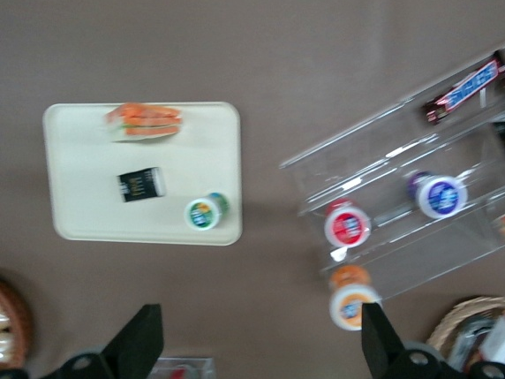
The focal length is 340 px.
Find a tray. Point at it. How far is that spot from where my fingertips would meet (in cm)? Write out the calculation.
Where the fingertips would meet: at (265, 306), depth ≈ 15.5 cm
Tray: at (80, 166), depth ≈ 66.1 cm
Forward = object depth - fingertip depth = 66.1 - 15.5 = 50.6 cm
Right of the fingertips ≈ -39.3 cm
Down from the fingertips ≈ -9.9 cm
Straight-line distance = sqrt(forward^2 + right^2 + down^2) = sqrt(50.6^2 + (-39.3)^2 + (-9.9)^2) = 64.8 cm
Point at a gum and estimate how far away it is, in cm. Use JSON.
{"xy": [205, 212], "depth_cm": 56.5}
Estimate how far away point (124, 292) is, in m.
0.693
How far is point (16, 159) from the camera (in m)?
0.672
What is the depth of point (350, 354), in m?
0.666
